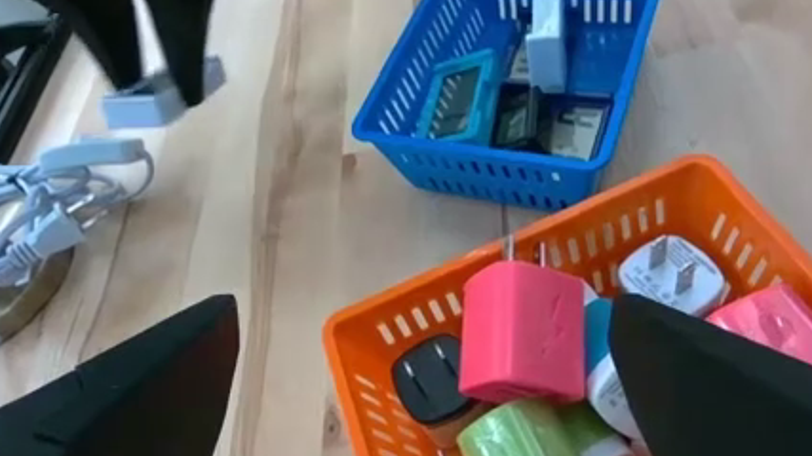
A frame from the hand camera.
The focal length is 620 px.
* **breadth of the pink plug block at 522,337:** 3.7 centimeters
* **the orange tray at 685,200 distance from the pink plug block at 522,337:** 8.8 centimeters
* **measured depth of the orange tray:** 22.1 centimeters
